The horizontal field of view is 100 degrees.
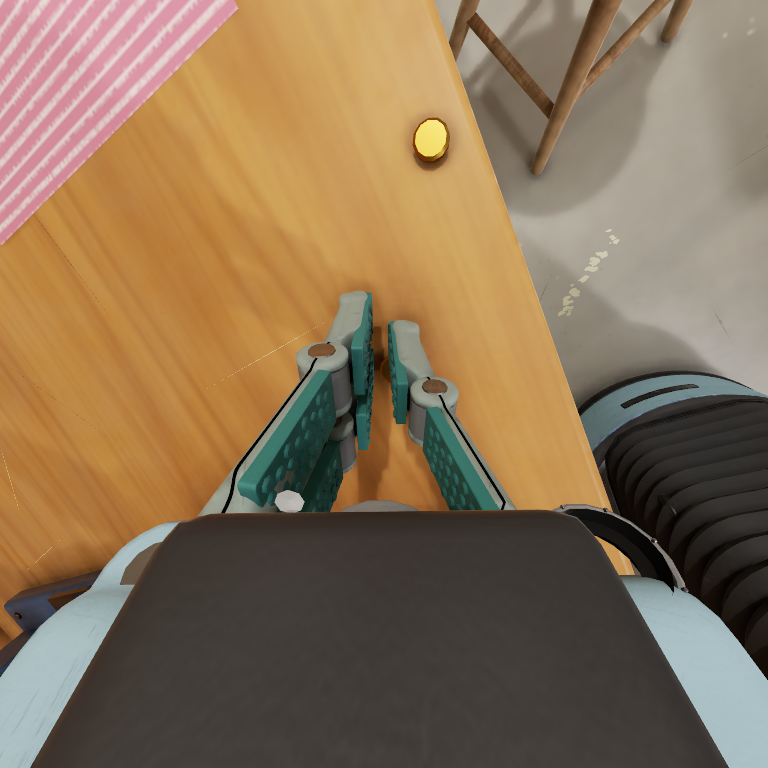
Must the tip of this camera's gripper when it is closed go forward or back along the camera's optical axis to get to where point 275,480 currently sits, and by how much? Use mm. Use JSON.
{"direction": "back", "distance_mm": 71}

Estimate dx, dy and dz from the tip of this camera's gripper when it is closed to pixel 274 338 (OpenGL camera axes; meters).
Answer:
(-0.059, 0.014, -0.044)

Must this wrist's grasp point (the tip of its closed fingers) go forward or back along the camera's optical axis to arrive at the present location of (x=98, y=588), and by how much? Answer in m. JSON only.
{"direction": "back", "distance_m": 0.092}

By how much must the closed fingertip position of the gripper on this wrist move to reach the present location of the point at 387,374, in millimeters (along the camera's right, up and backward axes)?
(3, -6, -30)

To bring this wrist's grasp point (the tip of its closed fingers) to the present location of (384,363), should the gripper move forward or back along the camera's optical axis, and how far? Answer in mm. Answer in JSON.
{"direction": "forward", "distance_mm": 29}

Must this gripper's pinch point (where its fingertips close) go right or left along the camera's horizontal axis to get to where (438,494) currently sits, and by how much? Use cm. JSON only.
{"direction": "right", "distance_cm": 3.3}

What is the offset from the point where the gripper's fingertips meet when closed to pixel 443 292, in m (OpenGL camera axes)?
(0.029, 0.032, -0.017)

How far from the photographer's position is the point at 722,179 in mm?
691

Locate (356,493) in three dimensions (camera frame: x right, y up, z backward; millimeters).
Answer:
(-17, -67, -197)

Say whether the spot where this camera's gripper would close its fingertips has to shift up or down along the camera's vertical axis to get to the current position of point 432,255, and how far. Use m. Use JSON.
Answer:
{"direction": "up", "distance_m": 0.047}

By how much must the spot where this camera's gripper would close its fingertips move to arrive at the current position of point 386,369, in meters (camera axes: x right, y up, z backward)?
(0.003, -0.003, -0.030)

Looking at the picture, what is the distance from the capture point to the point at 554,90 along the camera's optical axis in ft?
2.319

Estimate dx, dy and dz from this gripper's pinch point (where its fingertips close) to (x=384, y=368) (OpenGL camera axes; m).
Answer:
(0.002, -0.003, -0.030)

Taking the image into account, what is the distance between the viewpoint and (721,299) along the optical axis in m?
0.756

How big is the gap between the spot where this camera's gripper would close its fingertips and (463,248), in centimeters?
6.2

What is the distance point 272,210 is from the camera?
15.5cm

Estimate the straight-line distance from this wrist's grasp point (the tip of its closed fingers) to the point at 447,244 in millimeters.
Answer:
60
